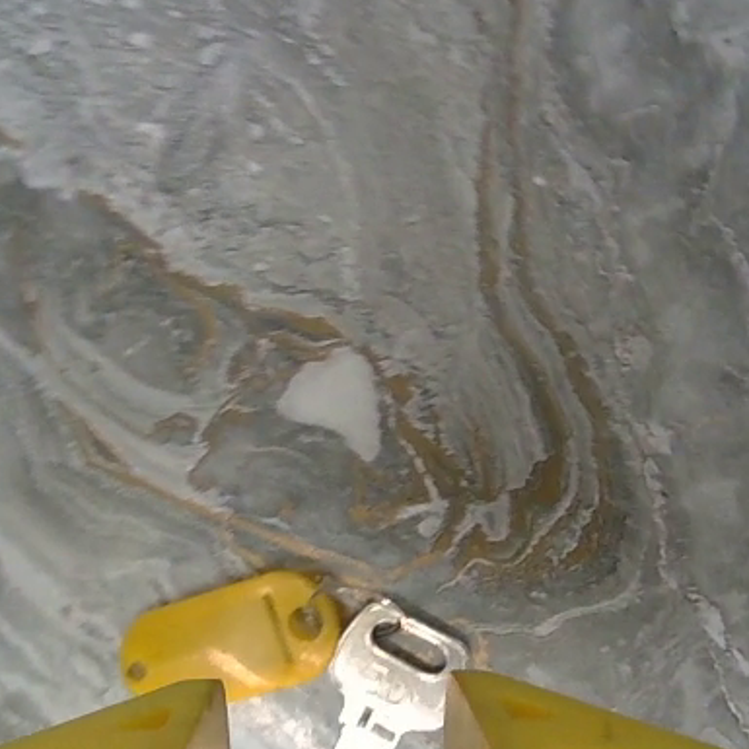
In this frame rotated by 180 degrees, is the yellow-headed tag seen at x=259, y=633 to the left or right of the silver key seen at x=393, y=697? right
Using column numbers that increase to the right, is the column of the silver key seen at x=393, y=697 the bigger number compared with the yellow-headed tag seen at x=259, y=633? yes
